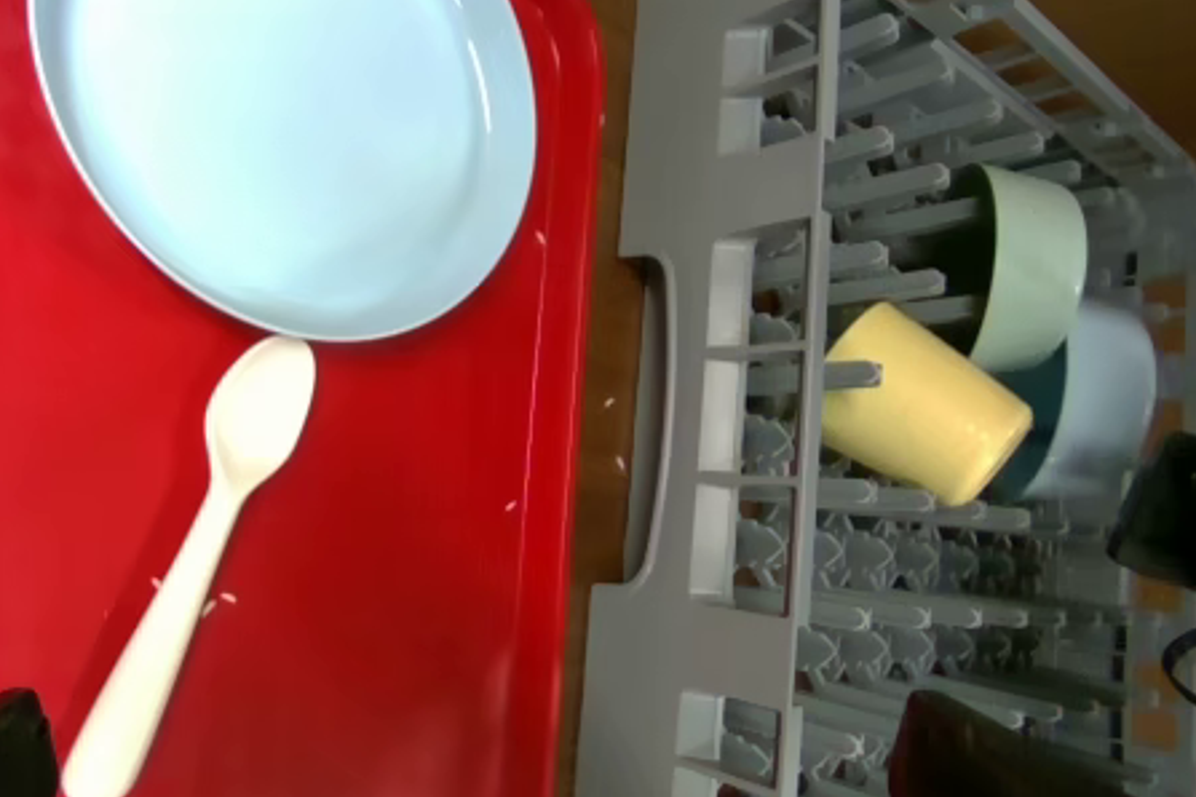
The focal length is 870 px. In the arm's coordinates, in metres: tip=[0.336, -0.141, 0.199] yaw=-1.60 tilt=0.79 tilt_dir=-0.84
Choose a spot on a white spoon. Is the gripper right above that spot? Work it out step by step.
White spoon: pixel (260, 399)
Where the gripper would land: (76, 565)
Error right in the picture ≈ 0.053 m
Error up in the picture ≈ 0.054 m
Picture right, in the arm's axes = (cos(yaw), sin(yaw)) = (cos(-1.60), sin(-1.60)) = (-0.029, -1.000)
Picture up, in the arm's axes = (-sin(yaw), cos(yaw)) = (1.000, -0.029)
Move = error right × picture right + error up × picture up = 0.053 × (-0.029, -1.000) + 0.054 × (1.000, -0.029) = (0.052, -0.055) m
Target = tip + move = (0.336, -0.141) + (0.052, -0.055) = (0.388, -0.196) m
Length of the move = √(0.052² + (-0.055)²) = 0.076 m
Lined up (within 0.02 m)? 0.076 ≥ 0.02, so no
